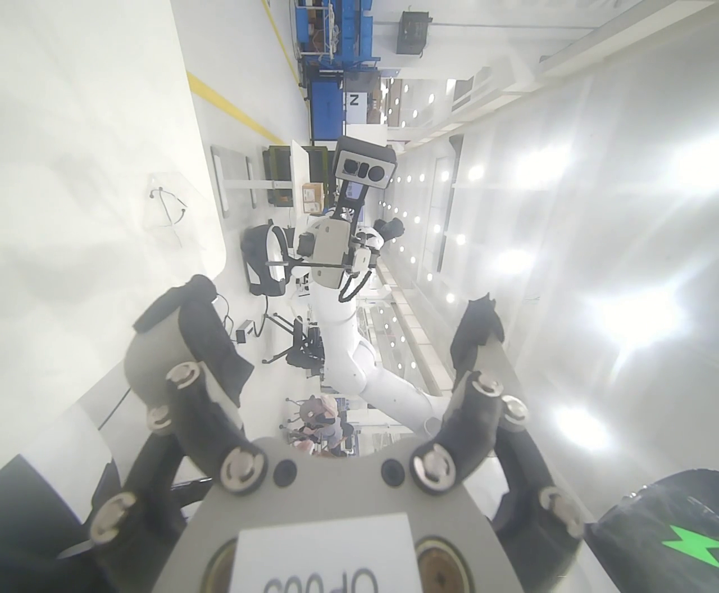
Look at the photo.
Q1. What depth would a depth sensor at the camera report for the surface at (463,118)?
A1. Somewhere near 5.78 metres.

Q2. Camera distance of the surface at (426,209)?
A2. Roughly 7.27 metres from the viewpoint.

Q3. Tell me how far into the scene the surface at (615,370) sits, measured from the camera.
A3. 3.60 metres, roughly.

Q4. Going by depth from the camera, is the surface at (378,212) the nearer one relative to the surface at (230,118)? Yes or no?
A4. no

